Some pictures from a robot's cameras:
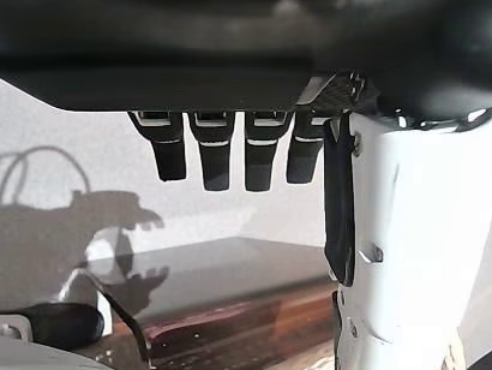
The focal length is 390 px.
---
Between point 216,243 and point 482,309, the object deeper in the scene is point 482,309.
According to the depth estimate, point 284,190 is 74 centimetres from the camera.
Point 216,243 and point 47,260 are 26 centimetres apart.
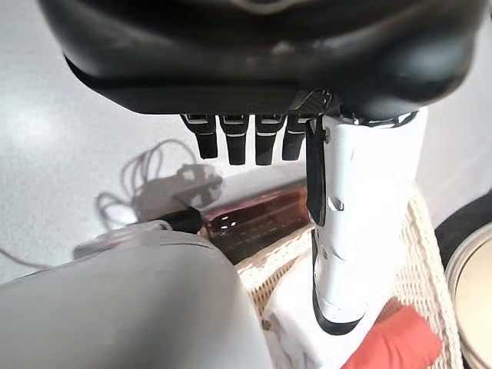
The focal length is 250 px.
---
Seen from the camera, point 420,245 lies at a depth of 34 centimetres.
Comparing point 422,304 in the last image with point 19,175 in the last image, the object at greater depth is point 19,175 in the last image.
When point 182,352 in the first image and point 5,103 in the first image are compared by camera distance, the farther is point 5,103 in the first image.
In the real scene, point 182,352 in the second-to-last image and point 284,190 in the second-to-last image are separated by 50 centimetres, point to point.
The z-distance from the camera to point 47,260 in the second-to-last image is 54 centimetres.
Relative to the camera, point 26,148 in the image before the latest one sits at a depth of 55 centimetres.
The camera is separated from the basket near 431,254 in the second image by 34 centimetres.
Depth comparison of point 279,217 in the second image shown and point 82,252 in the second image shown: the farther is point 82,252 in the second image shown.
